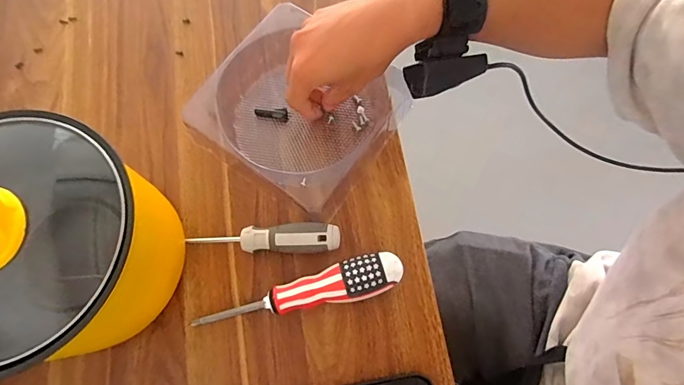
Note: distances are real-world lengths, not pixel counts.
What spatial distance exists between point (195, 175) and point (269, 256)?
0.369 feet

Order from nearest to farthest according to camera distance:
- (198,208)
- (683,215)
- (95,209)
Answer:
1. (683,215)
2. (95,209)
3. (198,208)

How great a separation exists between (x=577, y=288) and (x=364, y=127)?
0.32 m

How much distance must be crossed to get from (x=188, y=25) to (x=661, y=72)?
447mm

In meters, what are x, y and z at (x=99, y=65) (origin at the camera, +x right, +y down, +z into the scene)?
(-0.266, -0.139, 0.442)

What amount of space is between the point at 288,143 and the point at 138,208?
14.9cm

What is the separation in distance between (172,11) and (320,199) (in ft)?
0.94

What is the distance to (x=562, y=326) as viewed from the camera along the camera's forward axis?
0.46m

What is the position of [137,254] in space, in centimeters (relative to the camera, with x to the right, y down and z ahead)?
(-17.1, 5.2, 33.7)

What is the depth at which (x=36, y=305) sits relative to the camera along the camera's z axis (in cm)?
30.5

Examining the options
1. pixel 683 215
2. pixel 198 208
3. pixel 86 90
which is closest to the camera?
pixel 683 215

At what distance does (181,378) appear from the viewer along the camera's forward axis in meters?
0.34

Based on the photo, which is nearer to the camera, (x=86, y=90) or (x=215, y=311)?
(x=215, y=311)

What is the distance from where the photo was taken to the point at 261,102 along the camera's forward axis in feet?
1.38

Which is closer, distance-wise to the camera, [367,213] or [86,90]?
[367,213]

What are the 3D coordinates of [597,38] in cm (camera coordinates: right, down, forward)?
(22.0, -13.2, 34.7)

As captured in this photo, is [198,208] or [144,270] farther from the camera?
[198,208]

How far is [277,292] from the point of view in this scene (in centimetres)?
34.1

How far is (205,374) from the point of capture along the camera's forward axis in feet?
1.13

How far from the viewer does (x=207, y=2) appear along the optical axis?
0.46 m

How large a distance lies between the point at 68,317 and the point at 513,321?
46.0 cm

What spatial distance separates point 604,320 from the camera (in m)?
0.37

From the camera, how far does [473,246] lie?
0.55 metres
